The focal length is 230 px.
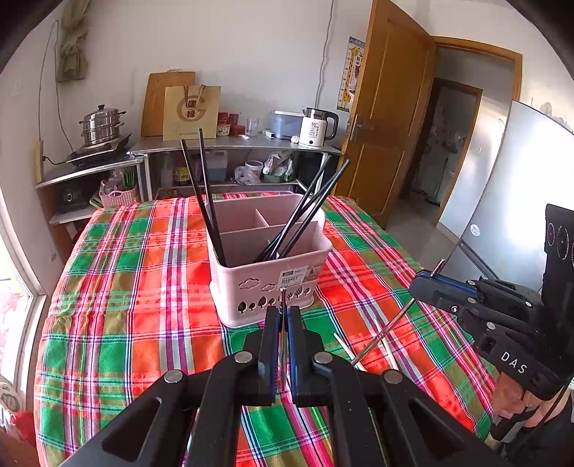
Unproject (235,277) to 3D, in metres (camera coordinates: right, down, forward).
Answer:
(-0.056, 0.047, 0.235)

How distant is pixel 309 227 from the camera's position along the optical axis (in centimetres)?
30.9

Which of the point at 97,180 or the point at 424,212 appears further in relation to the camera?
the point at 424,212

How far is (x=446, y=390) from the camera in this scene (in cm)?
21.5

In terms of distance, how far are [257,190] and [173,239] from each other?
3.911 feet

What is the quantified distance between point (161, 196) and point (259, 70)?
3.537 ft

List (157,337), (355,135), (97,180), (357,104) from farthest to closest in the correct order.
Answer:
(355,135) → (357,104) → (97,180) → (157,337)

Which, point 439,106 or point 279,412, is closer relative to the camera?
point 279,412

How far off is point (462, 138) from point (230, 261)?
13.439 feet

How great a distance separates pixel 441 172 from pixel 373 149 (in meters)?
2.834

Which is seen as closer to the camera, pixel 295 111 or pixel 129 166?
pixel 129 166

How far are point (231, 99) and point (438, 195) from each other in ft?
12.321

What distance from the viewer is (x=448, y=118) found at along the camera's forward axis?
8.504 feet

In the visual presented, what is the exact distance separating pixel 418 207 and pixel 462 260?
2.470 metres

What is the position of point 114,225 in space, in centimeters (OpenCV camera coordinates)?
(-39.6, -2.8, 41.0)

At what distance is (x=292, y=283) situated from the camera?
0.288 meters

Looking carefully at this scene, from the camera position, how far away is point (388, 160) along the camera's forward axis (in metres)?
1.566

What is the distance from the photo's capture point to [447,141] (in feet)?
9.489

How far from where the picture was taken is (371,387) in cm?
6.2

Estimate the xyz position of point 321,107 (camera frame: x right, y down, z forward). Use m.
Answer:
(0.266, -0.981, 1.545)

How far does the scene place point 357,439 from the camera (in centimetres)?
3.7

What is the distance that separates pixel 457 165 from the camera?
2121mm

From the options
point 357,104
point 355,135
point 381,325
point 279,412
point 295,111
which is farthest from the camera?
point 295,111
